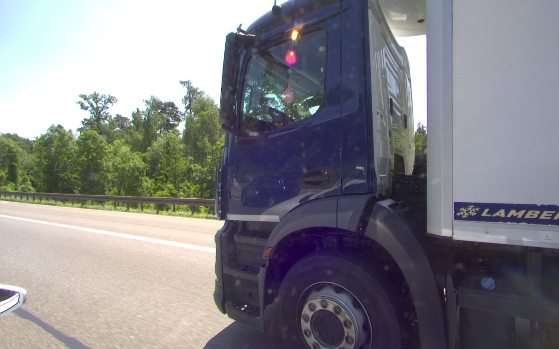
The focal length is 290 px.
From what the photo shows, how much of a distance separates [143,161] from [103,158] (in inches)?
468

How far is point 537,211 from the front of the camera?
1395 mm

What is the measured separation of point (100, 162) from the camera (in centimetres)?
3883

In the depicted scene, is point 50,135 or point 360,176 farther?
point 50,135

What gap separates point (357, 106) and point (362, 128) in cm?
16

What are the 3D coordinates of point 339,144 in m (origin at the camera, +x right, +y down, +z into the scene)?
(0.43, -0.25, 2.06)

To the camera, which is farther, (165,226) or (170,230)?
(165,226)

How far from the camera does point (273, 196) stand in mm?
2358

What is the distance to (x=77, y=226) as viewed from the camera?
32.0 feet

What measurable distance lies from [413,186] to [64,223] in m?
12.1

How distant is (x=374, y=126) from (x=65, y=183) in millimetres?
55956

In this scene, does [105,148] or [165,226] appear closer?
[165,226]

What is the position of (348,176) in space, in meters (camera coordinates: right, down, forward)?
(0.48, -0.02, 2.02)

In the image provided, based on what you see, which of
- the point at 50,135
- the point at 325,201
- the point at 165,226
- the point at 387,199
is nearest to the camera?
the point at 387,199

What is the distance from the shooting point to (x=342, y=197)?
6.62ft

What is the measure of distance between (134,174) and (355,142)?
103 ft

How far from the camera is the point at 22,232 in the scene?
8755mm

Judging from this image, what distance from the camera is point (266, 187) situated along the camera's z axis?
2.39 meters

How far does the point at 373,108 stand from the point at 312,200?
2.48ft

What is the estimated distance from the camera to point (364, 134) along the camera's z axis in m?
1.96

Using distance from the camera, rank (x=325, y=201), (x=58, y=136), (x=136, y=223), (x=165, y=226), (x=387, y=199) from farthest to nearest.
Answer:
(x=58, y=136) → (x=136, y=223) → (x=165, y=226) → (x=325, y=201) → (x=387, y=199)

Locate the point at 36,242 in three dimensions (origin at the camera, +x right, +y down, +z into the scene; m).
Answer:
(-6.18, 1.52, 7.25)

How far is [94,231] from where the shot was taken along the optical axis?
893 cm
